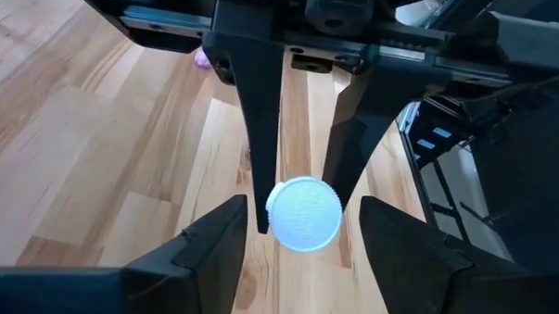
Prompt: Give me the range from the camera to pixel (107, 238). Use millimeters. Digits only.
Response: 216

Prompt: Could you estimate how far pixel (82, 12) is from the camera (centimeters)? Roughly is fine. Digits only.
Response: 33

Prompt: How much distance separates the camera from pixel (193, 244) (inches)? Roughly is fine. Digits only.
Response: 3

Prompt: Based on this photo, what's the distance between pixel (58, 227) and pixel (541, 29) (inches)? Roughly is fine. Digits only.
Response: 11

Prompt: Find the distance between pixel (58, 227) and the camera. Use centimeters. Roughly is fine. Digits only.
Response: 21

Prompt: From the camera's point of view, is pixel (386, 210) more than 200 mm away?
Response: No

